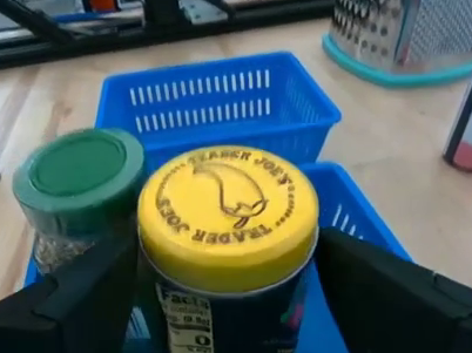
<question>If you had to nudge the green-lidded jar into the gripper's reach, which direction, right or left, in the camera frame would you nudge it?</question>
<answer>Right.</answer>
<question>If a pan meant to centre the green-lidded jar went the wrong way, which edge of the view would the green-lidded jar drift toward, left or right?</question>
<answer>Left.</answer>
